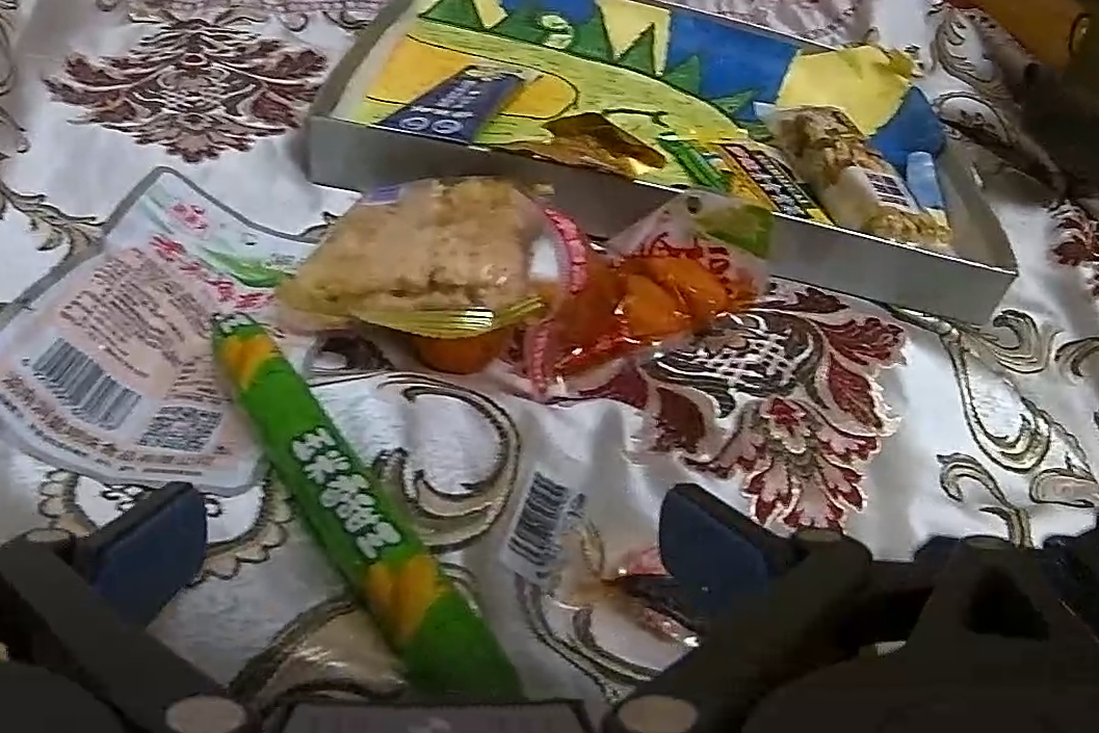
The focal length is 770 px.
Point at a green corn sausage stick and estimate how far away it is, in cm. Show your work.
Location: (359, 508)
Endpoints: (317, 542), (385, 497)
Span in pixels = √((385 - 317)² + (542 - 497)²) = 82 px
Physical span ≈ 1.9 cm
Depth = focal length × physical span / span in pixels = 770 × 1.9 / 82 = 17.8 cm
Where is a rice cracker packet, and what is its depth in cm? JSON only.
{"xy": [415, 250], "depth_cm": 25.4}
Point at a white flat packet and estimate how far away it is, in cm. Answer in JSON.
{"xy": [113, 342], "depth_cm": 22.2}
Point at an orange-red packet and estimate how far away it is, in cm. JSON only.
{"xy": [646, 312], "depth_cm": 26.2}
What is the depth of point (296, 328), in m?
0.248
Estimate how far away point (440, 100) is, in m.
0.359
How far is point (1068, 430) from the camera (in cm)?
28.7
